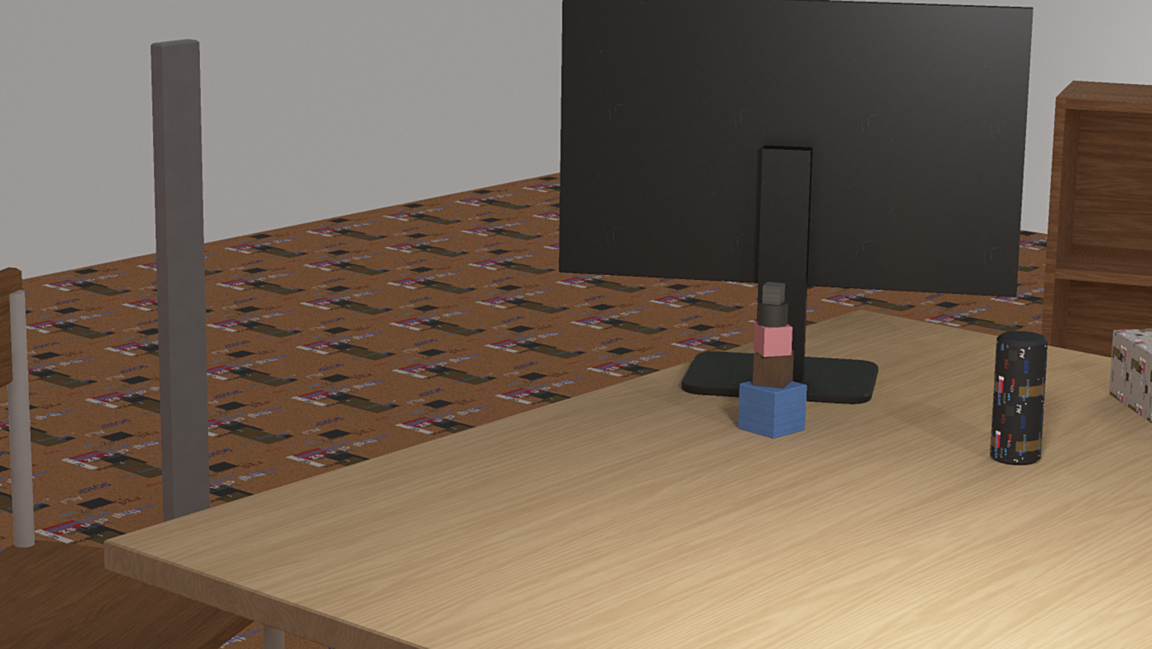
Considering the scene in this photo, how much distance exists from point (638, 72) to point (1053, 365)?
627 millimetres

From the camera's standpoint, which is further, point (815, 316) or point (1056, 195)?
point (815, 316)

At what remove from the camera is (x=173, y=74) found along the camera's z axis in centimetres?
463.7

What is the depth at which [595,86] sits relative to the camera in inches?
112.78

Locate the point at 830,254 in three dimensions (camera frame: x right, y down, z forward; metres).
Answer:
(0.294, -0.080, 2.861)

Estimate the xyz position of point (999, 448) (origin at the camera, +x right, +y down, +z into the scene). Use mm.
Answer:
(444, 130, 2595)

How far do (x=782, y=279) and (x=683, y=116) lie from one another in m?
0.219

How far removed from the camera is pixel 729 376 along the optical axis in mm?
2887

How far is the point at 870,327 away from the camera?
3.173 meters

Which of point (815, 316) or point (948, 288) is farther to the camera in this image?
point (815, 316)

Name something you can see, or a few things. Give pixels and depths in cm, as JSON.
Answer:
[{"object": "cylinder", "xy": [773, 315], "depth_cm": 266.6}]

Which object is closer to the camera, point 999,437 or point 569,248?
point 999,437

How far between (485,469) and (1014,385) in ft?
1.821

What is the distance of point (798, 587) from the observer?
222.1 cm

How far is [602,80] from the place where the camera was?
9.387 feet

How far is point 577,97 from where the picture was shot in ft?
9.421

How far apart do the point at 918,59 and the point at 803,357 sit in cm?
36.8

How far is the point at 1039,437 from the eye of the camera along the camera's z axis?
2594 millimetres
